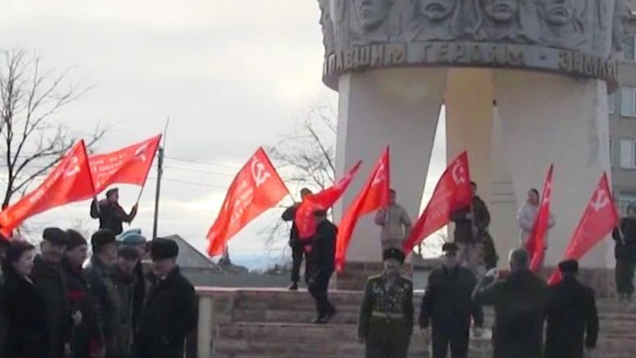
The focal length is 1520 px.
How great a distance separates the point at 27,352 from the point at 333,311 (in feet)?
33.2

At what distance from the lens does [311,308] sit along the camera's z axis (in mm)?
20848

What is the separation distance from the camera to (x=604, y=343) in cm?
1936

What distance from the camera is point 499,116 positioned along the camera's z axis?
84.4 feet

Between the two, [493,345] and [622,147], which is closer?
[493,345]

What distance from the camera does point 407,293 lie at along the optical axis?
49.9ft

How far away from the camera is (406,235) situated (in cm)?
2142

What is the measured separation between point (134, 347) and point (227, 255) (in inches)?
1128

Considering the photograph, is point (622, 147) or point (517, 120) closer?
point (517, 120)

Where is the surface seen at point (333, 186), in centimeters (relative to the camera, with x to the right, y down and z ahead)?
(22, 11, 2162)

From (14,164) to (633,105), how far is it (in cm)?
3197

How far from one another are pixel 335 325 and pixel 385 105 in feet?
19.2

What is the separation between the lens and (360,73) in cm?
2449

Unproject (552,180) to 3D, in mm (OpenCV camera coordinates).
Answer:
(3628, 30, 23446)

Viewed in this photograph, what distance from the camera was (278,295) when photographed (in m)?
21.0

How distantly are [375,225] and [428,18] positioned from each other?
3.51 m

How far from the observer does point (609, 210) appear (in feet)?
61.9

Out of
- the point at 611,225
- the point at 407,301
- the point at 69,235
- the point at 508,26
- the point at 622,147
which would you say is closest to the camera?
the point at 69,235

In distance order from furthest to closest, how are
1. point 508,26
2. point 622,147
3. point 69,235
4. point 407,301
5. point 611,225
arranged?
point 622,147
point 508,26
point 611,225
point 407,301
point 69,235

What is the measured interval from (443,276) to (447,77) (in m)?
11.3

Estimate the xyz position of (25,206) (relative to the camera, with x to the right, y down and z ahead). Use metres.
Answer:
(-2.88, 0.27, 15.22)

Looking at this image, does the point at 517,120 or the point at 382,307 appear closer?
the point at 382,307

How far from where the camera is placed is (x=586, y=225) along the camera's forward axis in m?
18.5
